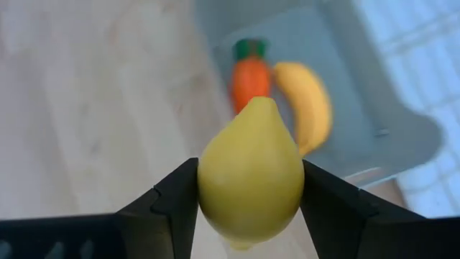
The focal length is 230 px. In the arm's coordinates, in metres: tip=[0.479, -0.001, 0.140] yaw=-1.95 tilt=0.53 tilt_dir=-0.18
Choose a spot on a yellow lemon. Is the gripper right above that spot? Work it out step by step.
Yellow lemon: pixel (250, 176)
Spot straight below the gripper: (253, 172)
Error right in the image: about -0.001 m
Error up in the image: about -0.001 m
Image right, in the arm's axes = (cos(yaw), sin(yaw)) = (cos(-1.95), sin(-1.95)) = (-0.370, -0.929)
Image up, in the arm's axes = (-sin(yaw), cos(yaw)) = (0.929, -0.370)
Move = error right * image right + error up * image up = -0.001 * (-0.370, -0.929) + (-0.001) * (0.929, -0.370) = (-0.001, 0.001) m
Goal = tip + move = (0.479, -0.001) + (-0.001, 0.001) = (0.478, 0.000) m
Length of the move = sqrt((-0.001)^2 + 0.001^2) = 0.001 m
Lined up (within 0.02 m)? 0.001 < 0.02, so yes
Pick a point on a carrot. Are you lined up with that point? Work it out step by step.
Carrot: pixel (250, 81)
Spot straight below the gripper: (253, 172)
Error right in the image: about -0.004 m
Error up in the image: about 0.083 m
Image right, in the arm's axes = (cos(yaw), sin(yaw)) = (cos(-1.95), sin(-1.95)) = (-0.370, -0.929)
Image up, in the arm's axes = (-sin(yaw), cos(yaw)) = (0.929, -0.370)
Move = error right * image right + error up * image up = -0.004 * (-0.370, -0.929) + 0.083 * (0.929, -0.370) = (0.079, -0.027) m
Goal = tip + move = (0.479, -0.001) + (0.079, -0.027) = (0.558, -0.028) m
Length of the move = sqrt(0.079^2 + (-0.027)^2) = 0.083 m
Lined up (within 0.02 m)? 0.083 >= 0.02, so no
